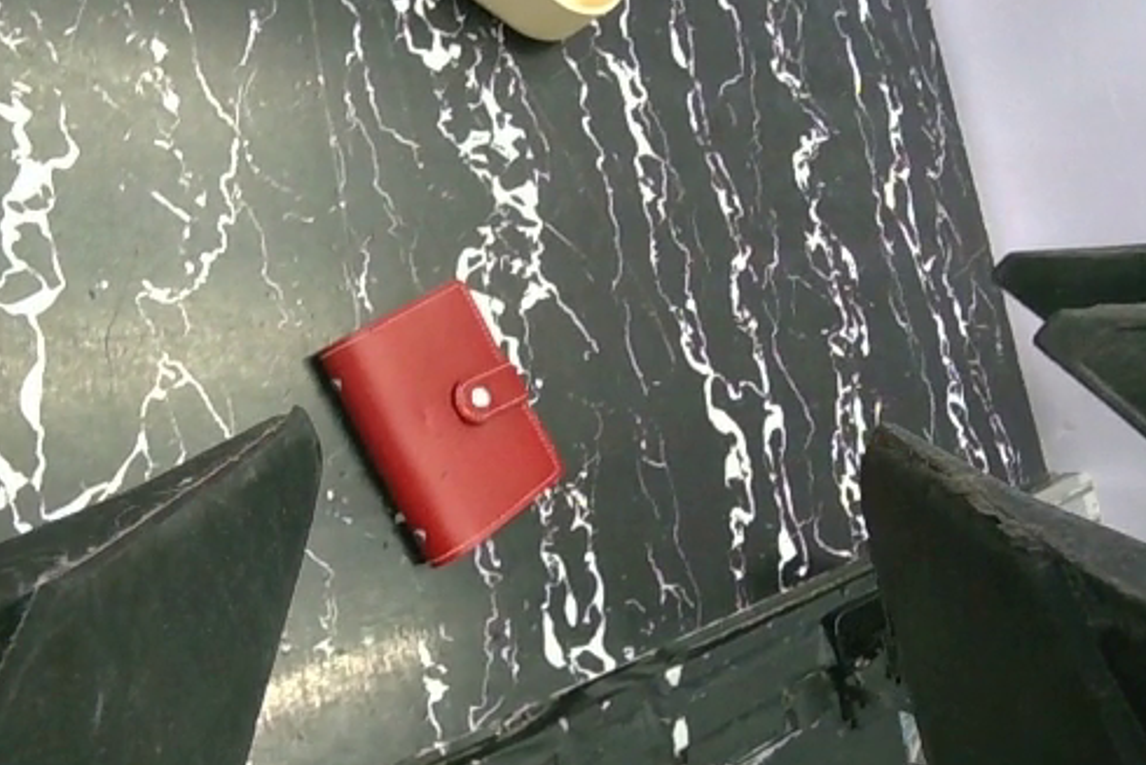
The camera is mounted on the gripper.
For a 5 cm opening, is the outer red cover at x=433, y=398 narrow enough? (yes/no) No
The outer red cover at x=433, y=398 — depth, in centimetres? 39
